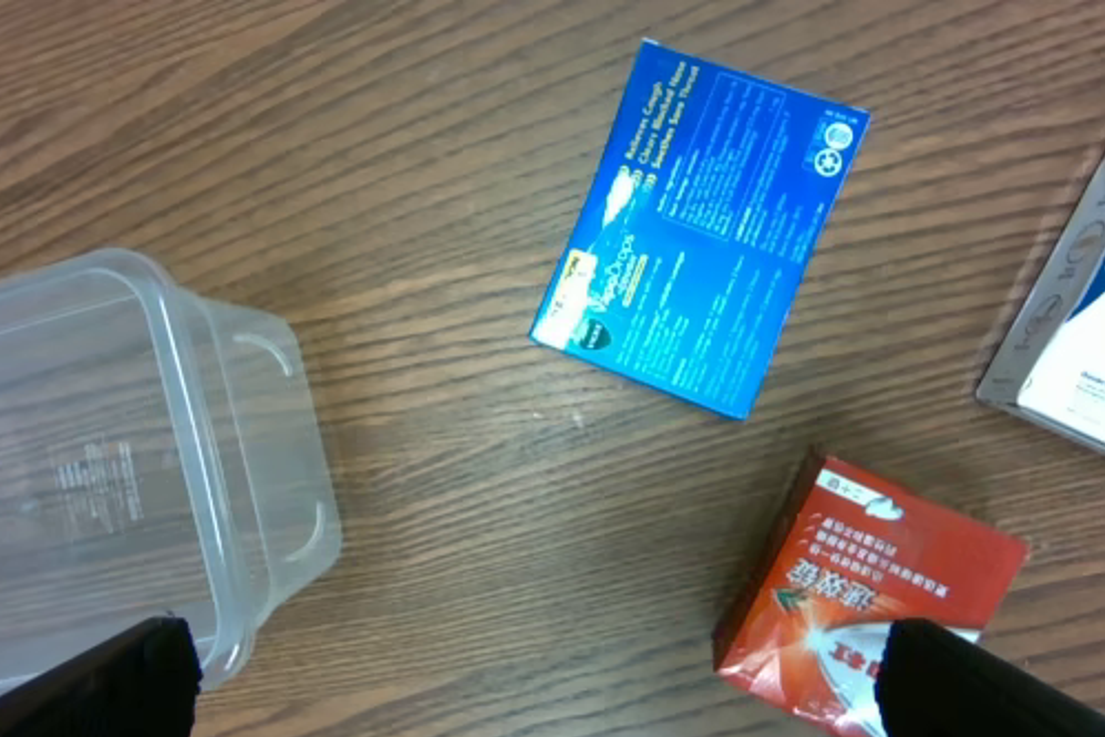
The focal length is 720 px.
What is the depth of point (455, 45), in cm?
29.1
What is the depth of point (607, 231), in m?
0.25
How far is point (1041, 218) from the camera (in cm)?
25.5
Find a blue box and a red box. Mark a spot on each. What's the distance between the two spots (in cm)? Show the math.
Blue box: at (727, 156), depth ~ 24.6 cm
Red box: at (880, 561), depth ~ 23.9 cm
Offset in the image plane ~ 14.6 cm
Depth offset = 24.6 - 23.9 = 0.7 cm
Straight-line distance = sqrt(offset in the image plane**2 + depth offset**2) = sqrt(14.6**2 + 0.7**2) = 14.6 cm
